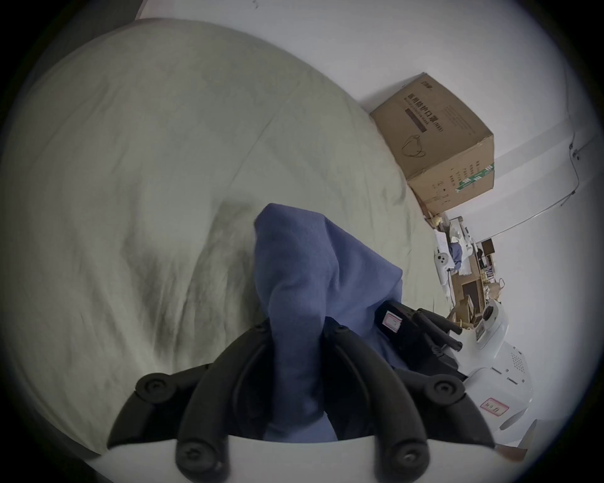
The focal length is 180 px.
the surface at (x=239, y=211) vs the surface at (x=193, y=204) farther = surface at (x=239, y=211)
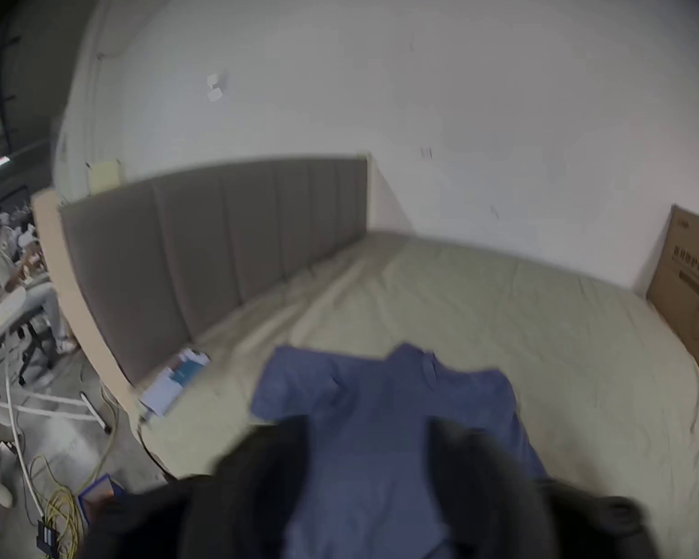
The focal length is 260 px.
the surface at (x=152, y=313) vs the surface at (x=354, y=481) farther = surface at (x=152, y=313)
